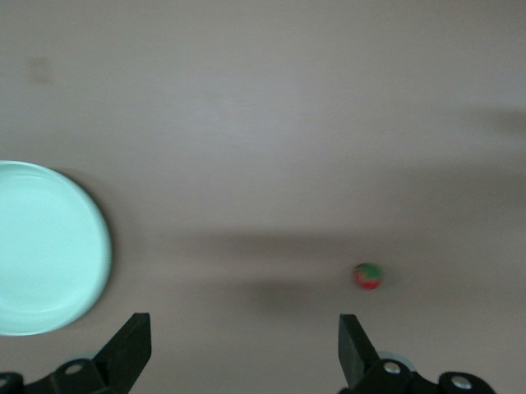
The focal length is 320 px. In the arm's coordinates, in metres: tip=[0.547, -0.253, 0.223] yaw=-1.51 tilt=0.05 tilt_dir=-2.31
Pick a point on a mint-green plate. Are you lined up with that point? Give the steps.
Mint-green plate: at (55, 248)
Going straight down, the gripper lands at: (250, 229)
Error right in the image ≈ -0.233 m
Error up in the image ≈ -0.018 m
Image right, in the arm's axes = (cos(yaw), sin(yaw)) = (cos(-1.51), sin(-1.51)) = (0.061, -0.998)
Image up, in the arm's axes = (-sin(yaw), cos(yaw)) = (0.998, 0.061)
Move = error right × image right + error up × image up = -0.233 × (0.061, -0.998) + (-0.018) × (0.998, 0.061) = (-0.032, 0.231) m
New position = tip + move = (0.547, -0.253) + (-0.032, 0.231) = (0.515, -0.022) m
Distance to move = √((-0.032)² + 0.231²) = 0.233 m
Lined up (within 0.02 m)? 0.233 ≥ 0.02, so no
